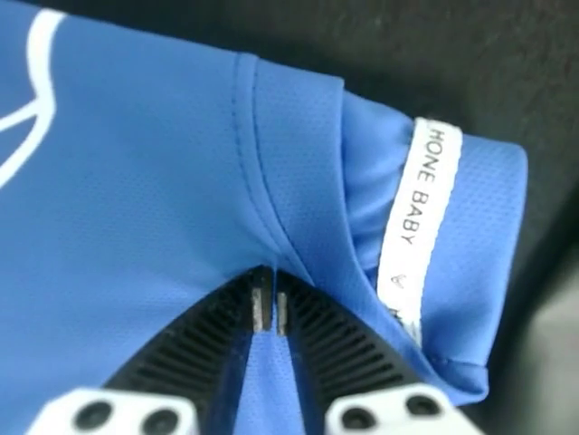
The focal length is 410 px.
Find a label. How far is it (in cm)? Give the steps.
Position in the image: (412, 231)
Edge pixels: (397, 317), (437, 121)
Size in pixels = √((437 − 397)² + (317 − 121)²) = 200 px
Actual size ≈ 5.6 cm
Distance = focal length × actual size / size in pixels = 410 × 5.6 / 200 = 11.5 cm
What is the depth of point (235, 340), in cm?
9.9
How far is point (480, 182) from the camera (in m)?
0.113
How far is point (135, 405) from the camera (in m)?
0.074
